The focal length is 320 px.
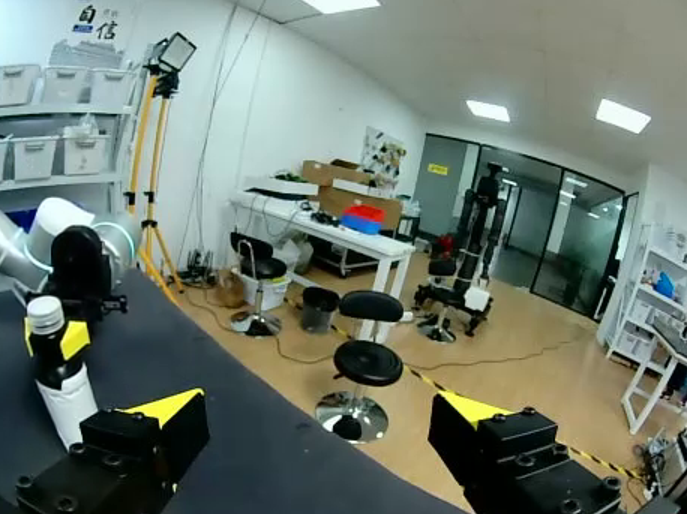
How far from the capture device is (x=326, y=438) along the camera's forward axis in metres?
0.387

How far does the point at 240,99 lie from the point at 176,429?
2821 millimetres

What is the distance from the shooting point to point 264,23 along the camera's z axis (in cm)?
221.2

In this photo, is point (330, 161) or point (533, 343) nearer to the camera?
point (533, 343)

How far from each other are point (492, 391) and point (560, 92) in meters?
2.711

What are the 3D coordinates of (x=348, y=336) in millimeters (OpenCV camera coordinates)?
(39, 550, 2149)

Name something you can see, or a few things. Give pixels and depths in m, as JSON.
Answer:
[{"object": "bottle", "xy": [63, 399], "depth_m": 0.191}]

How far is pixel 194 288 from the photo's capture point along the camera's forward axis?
2.393 metres

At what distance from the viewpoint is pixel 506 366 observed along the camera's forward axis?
2.096 meters

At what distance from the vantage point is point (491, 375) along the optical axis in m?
1.960

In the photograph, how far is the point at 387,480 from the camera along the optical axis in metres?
0.327

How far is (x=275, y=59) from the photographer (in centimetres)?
245.9

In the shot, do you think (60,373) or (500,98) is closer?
(60,373)

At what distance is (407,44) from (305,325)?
8.692ft

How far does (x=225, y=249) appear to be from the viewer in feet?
9.201

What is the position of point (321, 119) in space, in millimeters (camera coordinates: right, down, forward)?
(-213, -1487, 3165)

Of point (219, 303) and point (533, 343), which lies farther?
point (533, 343)

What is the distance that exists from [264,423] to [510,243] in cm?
481.8
